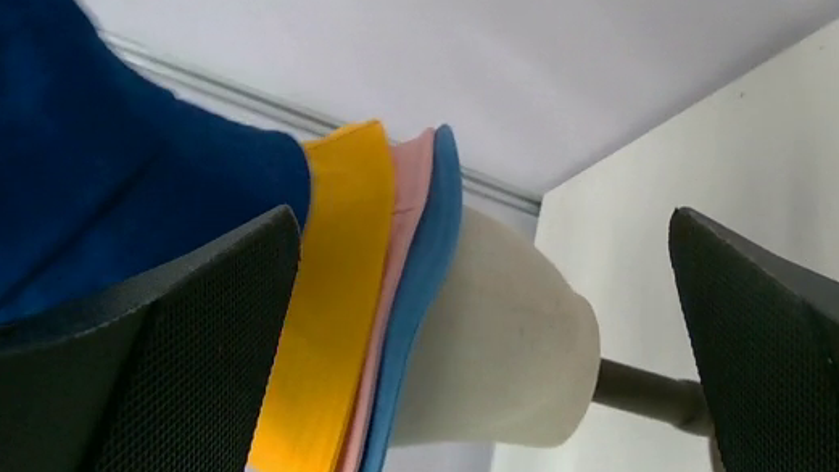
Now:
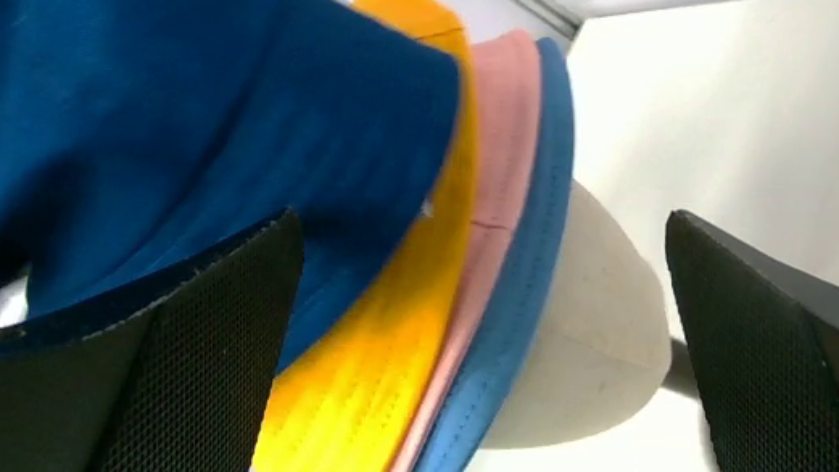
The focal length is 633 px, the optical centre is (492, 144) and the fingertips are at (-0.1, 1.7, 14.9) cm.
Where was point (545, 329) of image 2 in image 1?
[460, 281]
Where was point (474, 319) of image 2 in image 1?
[396, 274]
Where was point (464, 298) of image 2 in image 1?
[390, 262]
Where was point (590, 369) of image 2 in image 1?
[508, 313]
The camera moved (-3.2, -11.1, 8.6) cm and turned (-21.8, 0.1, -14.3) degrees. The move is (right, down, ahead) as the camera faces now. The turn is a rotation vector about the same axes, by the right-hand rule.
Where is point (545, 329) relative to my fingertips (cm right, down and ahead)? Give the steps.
In image 1: (460, 281)
Lens distortion: small
Without the rotation = (460, 281) rotated by (21.8, -0.1, 14.3) degrees = (457, 27)
Shift in y = 27 − 329 = -302 px
Pixels from centre = 27 − 144 = -117 px
Depth = (focal length × move down − pixels from centre × move ahead) ÷ shift = (633 × (-11.1) − (-117) × 8.6) ÷ (-302) = (-7026.3 − (-1006.2)) ÷ (-302) = -6020.1 ÷ (-302) = 19.9 cm
Right of the camera = (x − centre x) × depth ÷ focal length = (545 − 492) × 19.9 ÷ 633 = 1.7 cm
Down from the camera = (y − centre y) × depth ÷ focal length = (329 − 144) × 19.9 ÷ 633 = 5.8 cm
From the fingertips = (right, down, depth) − fingertips = (1.7, 5.8, 19.9) − (-0.1, 1.7, 14.9) = (1.8, 4.1, 5.0) cm
Between the fingers? no
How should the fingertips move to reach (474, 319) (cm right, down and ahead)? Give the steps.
In image 1: (396, 274)
Lens distortion: small
Without the rotation = (396, 274) rotated by (21.8, -0.1, 14.3) degrees = (396, 4)
Shift in y = 4 − 319 = -315 px
Pixels from centre = 4 − 144 = -140 px
Depth = (focal length × move down − pixels from centre × move ahead) ÷ shift = (633 × (-11.1) − (-140) × 8.6) ÷ (-315) = (-7026.3 − (-1204)) ÷ (-315) = -5822.3 ÷ (-315) = 18.5 cm
Right of the camera = (x − centre x) × depth ÷ focal length = (474 − 492) × 18.5 ÷ 633 = -0.5 cm
Down from the camera = (y − centre y) × depth ÷ focal length = (319 − 144) × 18.5 ÷ 633 = 5.1 cm
From the fingertips = (right, down, depth) − fingertips = (-0.5, 5.1, 18.5) − (-0.1, 1.7, 14.9) = (-0.4, 3.4, 3.6) cm
Between the fingers? no
